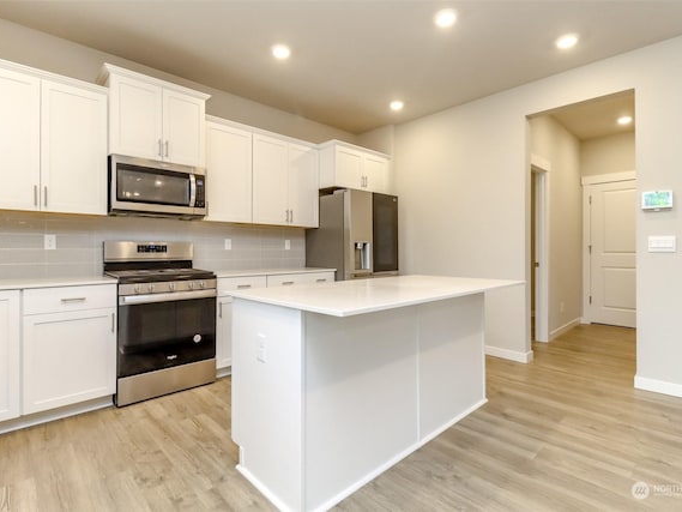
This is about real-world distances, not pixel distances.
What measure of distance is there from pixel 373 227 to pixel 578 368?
239 centimetres

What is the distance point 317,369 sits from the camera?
154 centimetres

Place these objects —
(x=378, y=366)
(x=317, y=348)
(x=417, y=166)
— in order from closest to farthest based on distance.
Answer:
(x=317, y=348) < (x=378, y=366) < (x=417, y=166)

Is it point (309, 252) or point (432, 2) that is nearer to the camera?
point (432, 2)

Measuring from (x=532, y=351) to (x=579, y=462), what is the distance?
213 cm

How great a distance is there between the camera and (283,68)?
10.6ft

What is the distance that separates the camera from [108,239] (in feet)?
9.57

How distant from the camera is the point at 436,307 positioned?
2233 mm

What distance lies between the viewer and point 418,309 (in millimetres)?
2087

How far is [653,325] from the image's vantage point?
2884 millimetres

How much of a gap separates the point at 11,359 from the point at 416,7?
3.30 metres

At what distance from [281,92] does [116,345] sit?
2.74 metres

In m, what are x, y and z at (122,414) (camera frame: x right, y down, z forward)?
(-1.45, 1.05, 2.44)

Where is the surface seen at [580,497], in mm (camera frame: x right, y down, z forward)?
(1055, 1061, 1637)

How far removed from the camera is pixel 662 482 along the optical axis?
174 centimetres

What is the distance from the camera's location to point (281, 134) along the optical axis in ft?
13.0

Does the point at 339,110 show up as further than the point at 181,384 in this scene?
Yes

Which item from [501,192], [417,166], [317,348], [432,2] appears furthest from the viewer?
[417,166]

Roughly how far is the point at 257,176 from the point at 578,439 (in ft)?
10.5

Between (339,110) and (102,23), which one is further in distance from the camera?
(339,110)

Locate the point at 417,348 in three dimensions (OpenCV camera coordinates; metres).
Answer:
(0.43, 0.52, 2.08)

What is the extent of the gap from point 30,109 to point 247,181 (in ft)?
5.34

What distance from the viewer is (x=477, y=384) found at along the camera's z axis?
103 inches
